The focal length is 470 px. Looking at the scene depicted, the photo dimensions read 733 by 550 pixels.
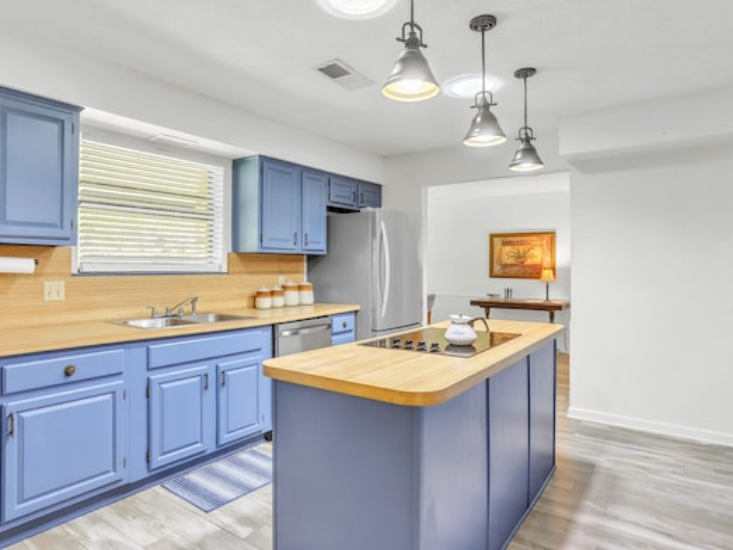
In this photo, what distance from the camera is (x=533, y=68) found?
2.80m

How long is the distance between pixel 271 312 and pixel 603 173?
2819 millimetres

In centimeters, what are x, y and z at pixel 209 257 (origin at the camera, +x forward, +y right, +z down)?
(369, -124, -14)

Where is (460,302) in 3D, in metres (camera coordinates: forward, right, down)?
(7.87, 1.54, 0.45)

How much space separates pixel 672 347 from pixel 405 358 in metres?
2.69

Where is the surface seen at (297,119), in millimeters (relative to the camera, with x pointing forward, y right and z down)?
(3743, -552, -1238)

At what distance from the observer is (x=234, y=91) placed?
312cm

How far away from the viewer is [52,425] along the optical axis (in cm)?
212

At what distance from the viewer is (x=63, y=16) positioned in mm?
2152

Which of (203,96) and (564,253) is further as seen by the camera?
(564,253)

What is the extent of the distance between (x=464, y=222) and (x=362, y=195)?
136 inches

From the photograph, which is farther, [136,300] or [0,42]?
[136,300]

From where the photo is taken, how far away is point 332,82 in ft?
9.81

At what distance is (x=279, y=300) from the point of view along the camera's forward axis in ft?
13.3

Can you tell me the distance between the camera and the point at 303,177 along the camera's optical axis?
13.4 ft

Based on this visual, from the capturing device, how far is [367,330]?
13.8 feet

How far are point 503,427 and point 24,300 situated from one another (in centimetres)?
260

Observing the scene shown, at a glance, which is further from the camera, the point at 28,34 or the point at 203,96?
the point at 203,96

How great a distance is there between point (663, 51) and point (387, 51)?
4.91ft

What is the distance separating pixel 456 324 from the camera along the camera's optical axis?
7.43 feet

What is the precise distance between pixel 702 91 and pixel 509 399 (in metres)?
2.59

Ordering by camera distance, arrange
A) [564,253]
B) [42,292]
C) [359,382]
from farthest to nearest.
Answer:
[564,253] > [42,292] > [359,382]

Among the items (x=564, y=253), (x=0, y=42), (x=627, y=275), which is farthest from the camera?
(x=564, y=253)
